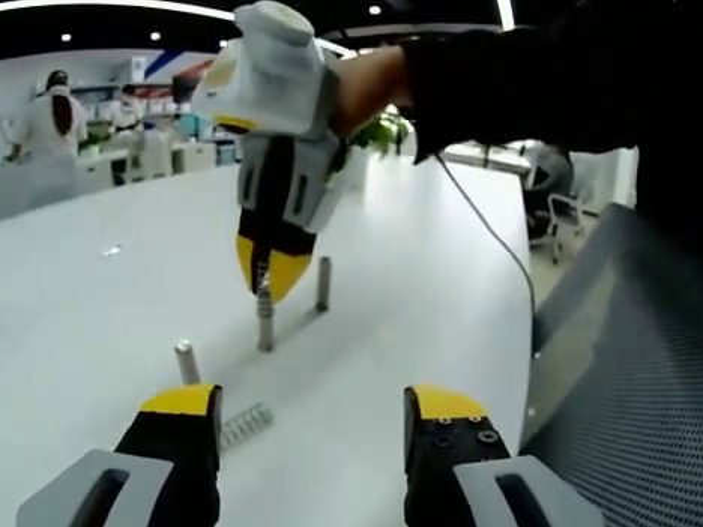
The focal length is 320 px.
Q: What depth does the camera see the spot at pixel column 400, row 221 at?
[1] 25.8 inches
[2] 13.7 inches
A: [1] 25.8 inches
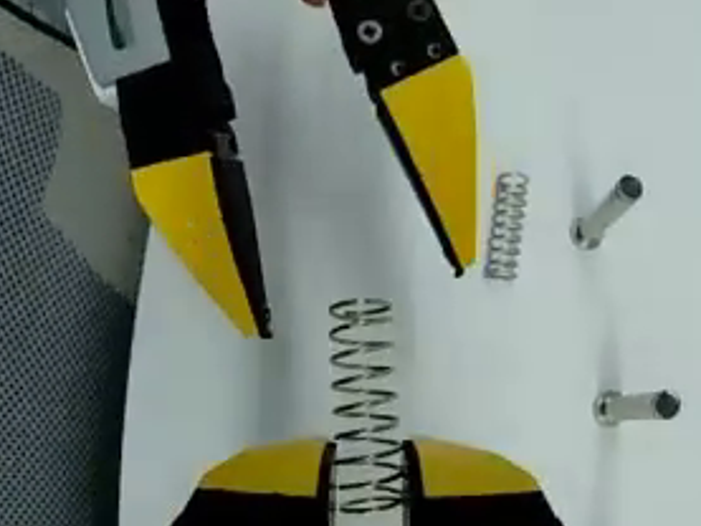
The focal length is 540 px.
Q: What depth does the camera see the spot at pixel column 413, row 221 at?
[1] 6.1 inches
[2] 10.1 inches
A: [2] 10.1 inches
